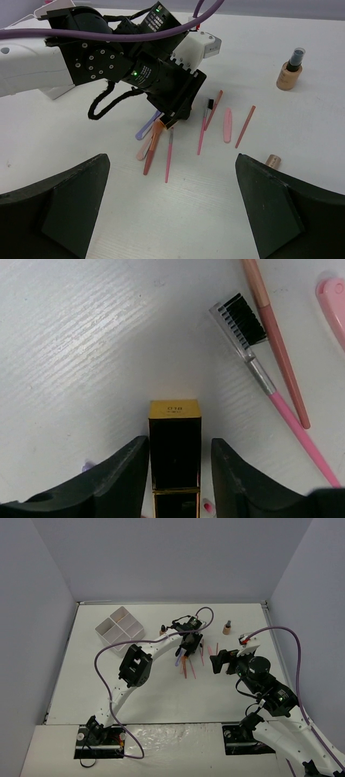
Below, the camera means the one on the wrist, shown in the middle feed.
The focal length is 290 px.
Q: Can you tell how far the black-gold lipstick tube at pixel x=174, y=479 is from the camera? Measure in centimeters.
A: Estimated at 13.1 cm.
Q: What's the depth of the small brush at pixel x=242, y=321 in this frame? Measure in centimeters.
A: I'd estimate 12.9 cm.
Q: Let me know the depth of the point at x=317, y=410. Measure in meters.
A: The camera is 0.145 m from the point at x=317, y=410.
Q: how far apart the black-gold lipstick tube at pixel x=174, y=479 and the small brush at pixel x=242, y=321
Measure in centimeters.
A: About 7.6 cm.
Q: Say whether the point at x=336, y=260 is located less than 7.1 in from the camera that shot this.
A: Yes.
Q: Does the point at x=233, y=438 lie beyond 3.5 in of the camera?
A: Yes.
